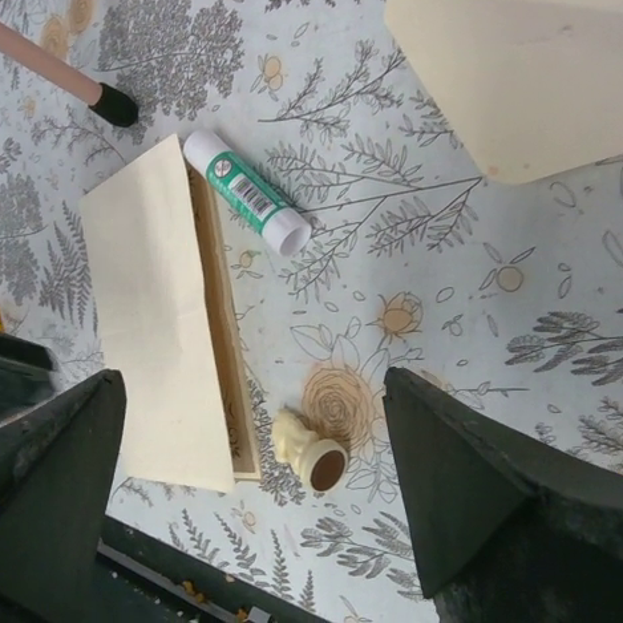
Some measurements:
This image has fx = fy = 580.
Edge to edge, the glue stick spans 0.8 inches.
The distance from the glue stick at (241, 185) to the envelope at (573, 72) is 5.5 inches.
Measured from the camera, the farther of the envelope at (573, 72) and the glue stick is the glue stick.
